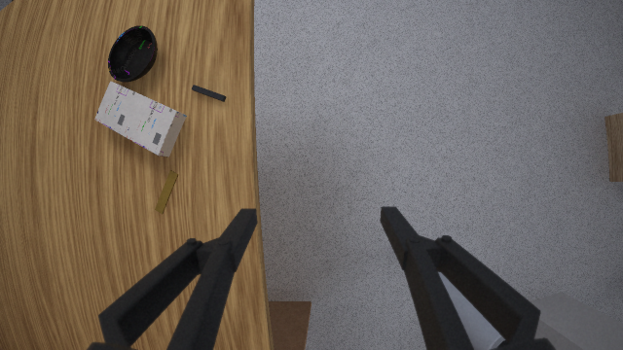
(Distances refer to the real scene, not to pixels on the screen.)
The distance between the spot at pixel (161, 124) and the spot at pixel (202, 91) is 85 mm.
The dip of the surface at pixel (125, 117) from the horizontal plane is 0°.
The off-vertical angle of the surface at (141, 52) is 90°.
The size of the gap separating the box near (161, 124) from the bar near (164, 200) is 22 mm.
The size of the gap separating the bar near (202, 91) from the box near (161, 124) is 41 mm.
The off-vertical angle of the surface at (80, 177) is 90°.
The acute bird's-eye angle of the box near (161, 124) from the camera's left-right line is 25°.
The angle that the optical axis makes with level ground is 87°.
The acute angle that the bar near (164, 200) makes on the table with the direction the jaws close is 63°.
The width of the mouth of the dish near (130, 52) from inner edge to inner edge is 98 mm.
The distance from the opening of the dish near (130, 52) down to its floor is 29 mm.
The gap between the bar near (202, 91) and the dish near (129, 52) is 92 mm.
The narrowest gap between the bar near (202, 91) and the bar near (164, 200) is 135 mm.
